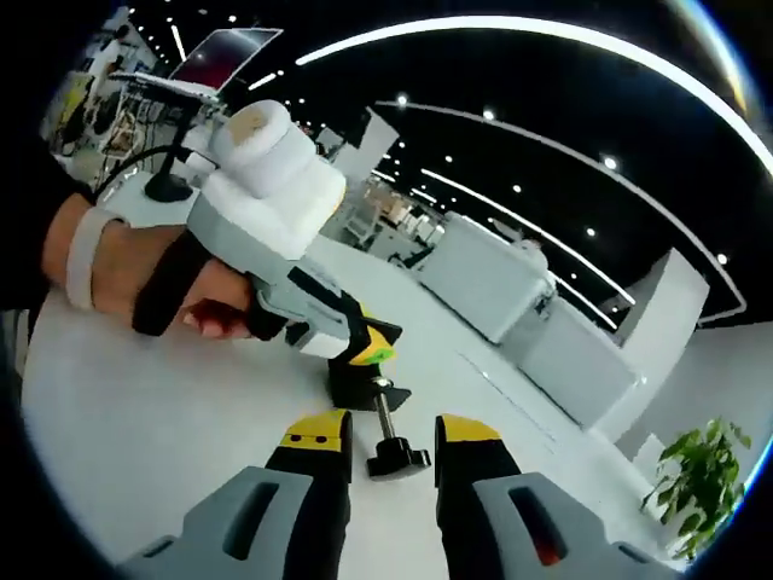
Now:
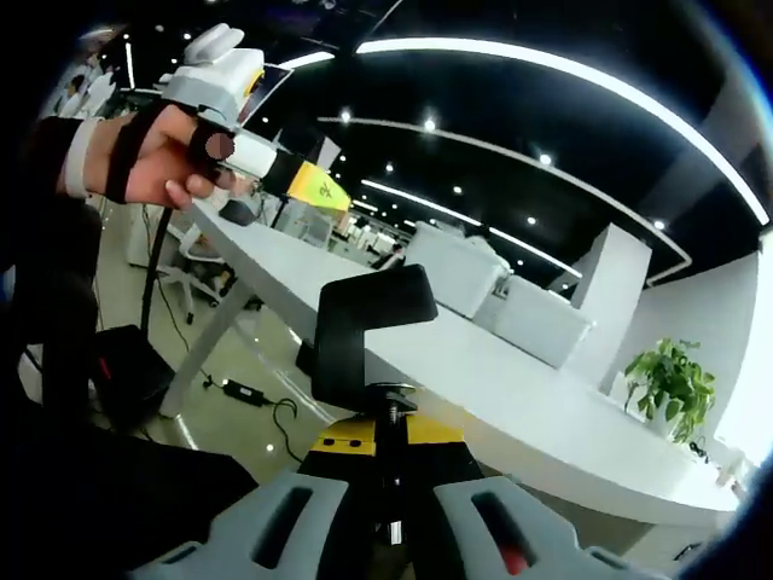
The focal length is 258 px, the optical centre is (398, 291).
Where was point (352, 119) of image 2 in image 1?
[408, 103]
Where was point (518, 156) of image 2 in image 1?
[581, 157]
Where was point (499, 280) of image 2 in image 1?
[541, 298]
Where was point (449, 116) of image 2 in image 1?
[511, 107]
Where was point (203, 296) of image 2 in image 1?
hidden
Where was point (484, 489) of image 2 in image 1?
on the gripper
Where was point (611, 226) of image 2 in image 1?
[673, 251]
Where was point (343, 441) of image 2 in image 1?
on the gripper
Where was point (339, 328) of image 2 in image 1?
moved
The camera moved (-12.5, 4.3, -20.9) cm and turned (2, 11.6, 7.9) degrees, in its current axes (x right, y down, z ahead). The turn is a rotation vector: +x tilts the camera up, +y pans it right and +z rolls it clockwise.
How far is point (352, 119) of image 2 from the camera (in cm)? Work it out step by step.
Same point in image 1: (408, 103)
Lens distortion: too large to triangulate
Estimated depth ≈ 373.0 cm
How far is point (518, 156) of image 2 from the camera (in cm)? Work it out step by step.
Same point in image 1: (581, 157)
Lens distortion: too large to triangulate
Estimated depth ≈ 258.2 cm
